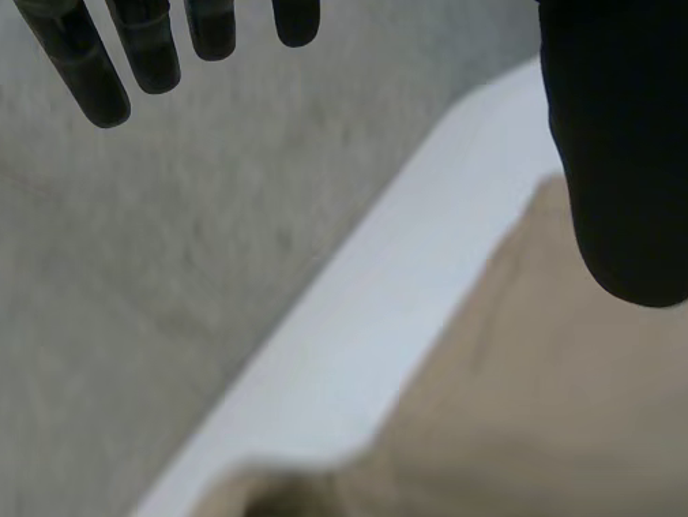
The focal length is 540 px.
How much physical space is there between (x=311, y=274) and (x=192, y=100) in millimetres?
284

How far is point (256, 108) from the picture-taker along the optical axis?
2.425 feet

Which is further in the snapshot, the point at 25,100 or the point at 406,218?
the point at 406,218

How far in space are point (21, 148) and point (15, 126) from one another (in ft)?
0.08

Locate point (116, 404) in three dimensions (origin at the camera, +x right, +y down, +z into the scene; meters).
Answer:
(-0.255, 0.163, 0.587)

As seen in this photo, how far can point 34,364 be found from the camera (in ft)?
1.79

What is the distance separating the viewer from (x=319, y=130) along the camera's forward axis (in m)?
0.79

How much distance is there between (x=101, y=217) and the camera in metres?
0.60

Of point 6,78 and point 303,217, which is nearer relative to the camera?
point 6,78

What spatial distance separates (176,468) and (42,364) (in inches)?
7.27

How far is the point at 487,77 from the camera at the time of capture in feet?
3.38

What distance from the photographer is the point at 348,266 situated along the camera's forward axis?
0.73 meters

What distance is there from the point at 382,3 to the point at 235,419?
2.324 ft

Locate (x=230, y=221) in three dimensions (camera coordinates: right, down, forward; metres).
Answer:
(-0.149, -0.048, 0.694)

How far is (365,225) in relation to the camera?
2.600 ft

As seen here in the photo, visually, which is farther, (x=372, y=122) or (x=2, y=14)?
(x=372, y=122)

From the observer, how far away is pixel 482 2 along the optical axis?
1051 millimetres

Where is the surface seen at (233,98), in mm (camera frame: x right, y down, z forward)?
(-152, -219, 720)

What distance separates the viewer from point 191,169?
0.67 metres

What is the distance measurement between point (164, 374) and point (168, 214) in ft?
0.63

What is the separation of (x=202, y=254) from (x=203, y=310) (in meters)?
0.07
